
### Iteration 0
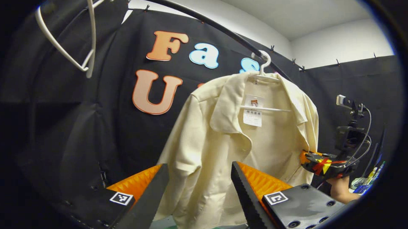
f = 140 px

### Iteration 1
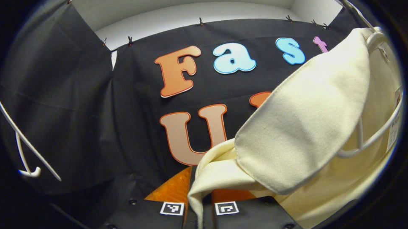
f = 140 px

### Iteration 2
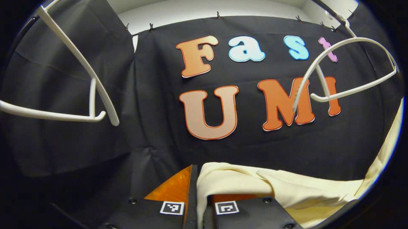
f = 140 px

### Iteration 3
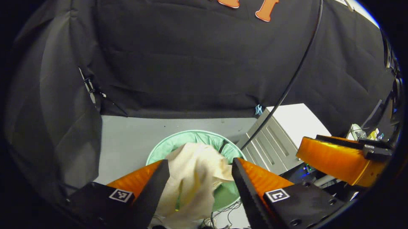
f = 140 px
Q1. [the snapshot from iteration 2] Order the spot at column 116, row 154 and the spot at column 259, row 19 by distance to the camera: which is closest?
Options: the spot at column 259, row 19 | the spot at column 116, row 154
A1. the spot at column 116, row 154

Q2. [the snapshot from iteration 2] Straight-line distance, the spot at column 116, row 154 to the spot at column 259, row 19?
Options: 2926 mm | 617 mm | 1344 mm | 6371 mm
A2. 1344 mm

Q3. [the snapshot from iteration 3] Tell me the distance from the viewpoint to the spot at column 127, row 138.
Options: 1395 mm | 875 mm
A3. 875 mm

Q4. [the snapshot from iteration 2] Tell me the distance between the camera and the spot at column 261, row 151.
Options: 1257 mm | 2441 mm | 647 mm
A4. 647 mm

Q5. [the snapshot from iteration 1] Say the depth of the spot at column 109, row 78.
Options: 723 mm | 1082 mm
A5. 723 mm

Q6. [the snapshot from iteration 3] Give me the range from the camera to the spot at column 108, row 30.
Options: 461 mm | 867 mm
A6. 461 mm

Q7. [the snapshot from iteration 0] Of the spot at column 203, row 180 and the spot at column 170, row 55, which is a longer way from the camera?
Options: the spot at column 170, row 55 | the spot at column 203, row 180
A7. the spot at column 170, row 55

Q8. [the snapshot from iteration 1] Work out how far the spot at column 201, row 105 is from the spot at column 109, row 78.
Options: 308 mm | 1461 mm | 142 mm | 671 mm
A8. 671 mm

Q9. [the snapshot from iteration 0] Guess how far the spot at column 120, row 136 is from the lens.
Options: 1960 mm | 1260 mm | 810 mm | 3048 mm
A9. 810 mm

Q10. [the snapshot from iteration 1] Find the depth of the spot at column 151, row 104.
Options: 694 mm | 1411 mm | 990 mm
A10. 694 mm

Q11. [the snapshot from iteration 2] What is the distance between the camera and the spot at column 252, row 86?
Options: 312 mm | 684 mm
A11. 684 mm

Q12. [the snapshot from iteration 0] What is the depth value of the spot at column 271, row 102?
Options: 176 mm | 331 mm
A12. 331 mm

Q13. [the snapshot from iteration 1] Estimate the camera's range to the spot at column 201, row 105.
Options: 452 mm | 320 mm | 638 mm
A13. 638 mm

